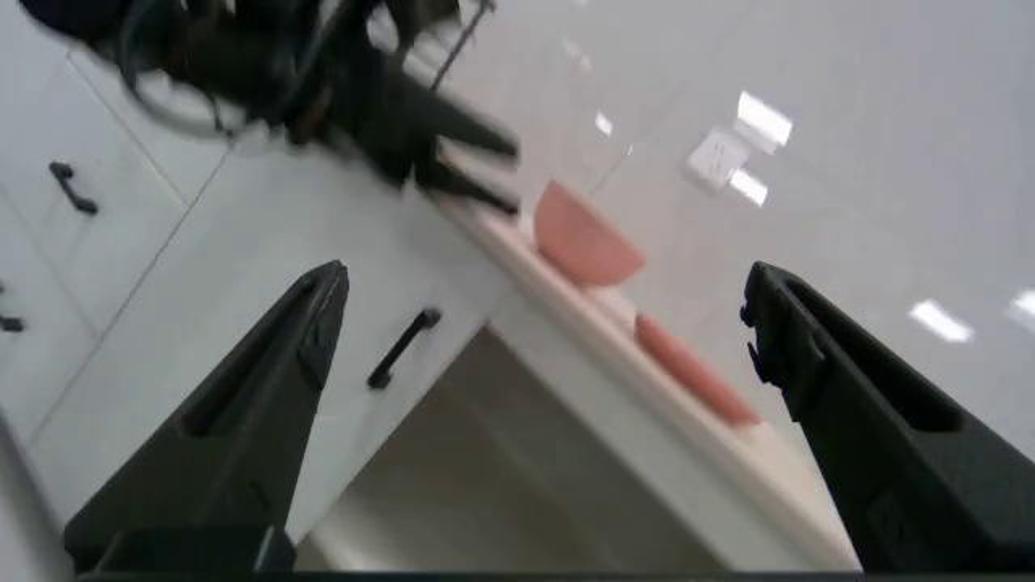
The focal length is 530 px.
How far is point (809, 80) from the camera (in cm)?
92.7
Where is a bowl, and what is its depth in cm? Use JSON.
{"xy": [584, 244], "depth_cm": 54.3}
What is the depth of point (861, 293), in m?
0.88
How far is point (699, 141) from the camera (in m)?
1.00
